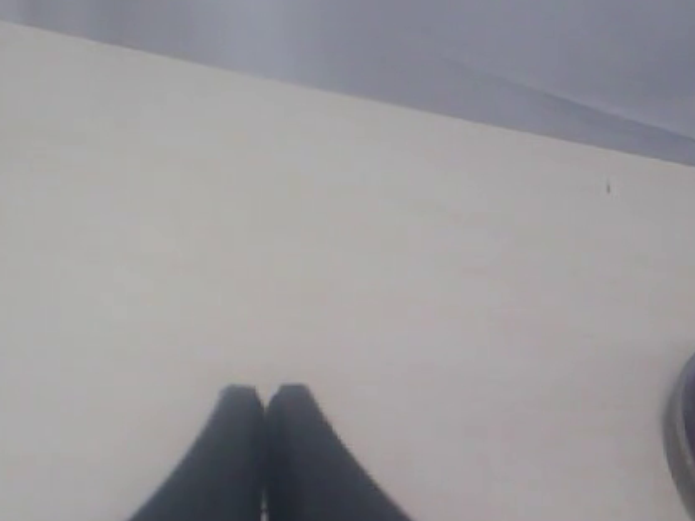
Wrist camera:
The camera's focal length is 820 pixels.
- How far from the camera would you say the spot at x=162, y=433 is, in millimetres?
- It's about 339 millimetres away.
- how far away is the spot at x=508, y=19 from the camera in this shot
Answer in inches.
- It's about 40.0 inches away.
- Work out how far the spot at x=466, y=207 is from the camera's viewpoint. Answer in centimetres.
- Its depth is about 55.5 centimetres.
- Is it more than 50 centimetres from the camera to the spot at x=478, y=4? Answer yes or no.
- Yes.
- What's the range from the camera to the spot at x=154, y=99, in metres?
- The depth is 0.590 metres.
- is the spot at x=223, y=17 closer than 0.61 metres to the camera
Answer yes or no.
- No.
